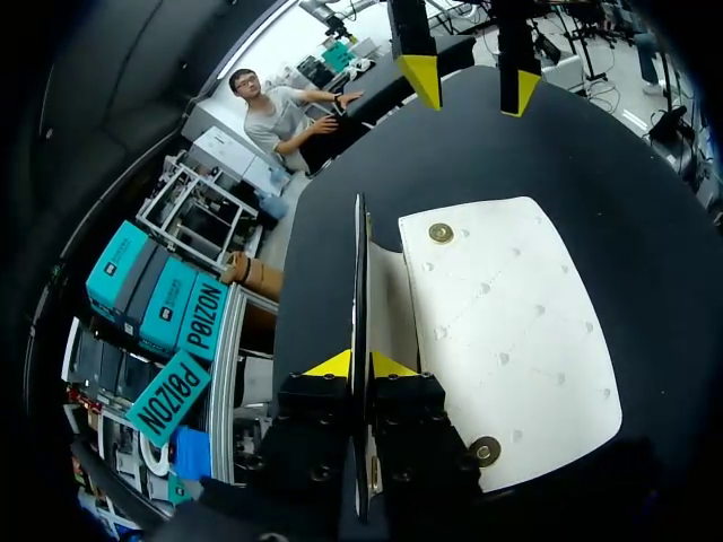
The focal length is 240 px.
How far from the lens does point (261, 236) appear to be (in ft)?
11.81

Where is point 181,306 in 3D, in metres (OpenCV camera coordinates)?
(-0.673, 0.143, 0.701)

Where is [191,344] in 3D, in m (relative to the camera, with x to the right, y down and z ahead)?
(-0.604, 0.273, 0.662)

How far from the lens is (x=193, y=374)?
58.8 cm

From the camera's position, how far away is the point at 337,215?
0.48 metres

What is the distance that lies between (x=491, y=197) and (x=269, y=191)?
4127mm

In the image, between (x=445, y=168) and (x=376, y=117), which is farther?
(x=376, y=117)

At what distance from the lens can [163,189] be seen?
7.624ft

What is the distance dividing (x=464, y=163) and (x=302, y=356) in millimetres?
385

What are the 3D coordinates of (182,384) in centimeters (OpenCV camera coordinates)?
(-56.7, 36.9, 53.3)

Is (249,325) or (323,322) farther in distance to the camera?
(249,325)

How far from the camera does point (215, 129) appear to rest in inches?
140.55

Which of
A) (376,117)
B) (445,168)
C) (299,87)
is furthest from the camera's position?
(299,87)

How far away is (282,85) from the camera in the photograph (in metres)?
3.45

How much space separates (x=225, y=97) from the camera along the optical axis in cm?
363.1

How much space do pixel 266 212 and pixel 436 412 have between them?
12.082ft

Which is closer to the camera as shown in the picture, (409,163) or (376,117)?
(409,163)

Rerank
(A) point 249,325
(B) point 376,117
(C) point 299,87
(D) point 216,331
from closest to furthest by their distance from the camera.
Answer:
(D) point 216,331
(B) point 376,117
(A) point 249,325
(C) point 299,87

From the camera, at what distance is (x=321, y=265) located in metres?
0.43

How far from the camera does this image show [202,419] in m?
0.55

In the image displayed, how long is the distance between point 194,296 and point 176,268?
0.473ft

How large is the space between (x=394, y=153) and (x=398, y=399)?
0.47 metres

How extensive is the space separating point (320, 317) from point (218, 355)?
1.946 feet
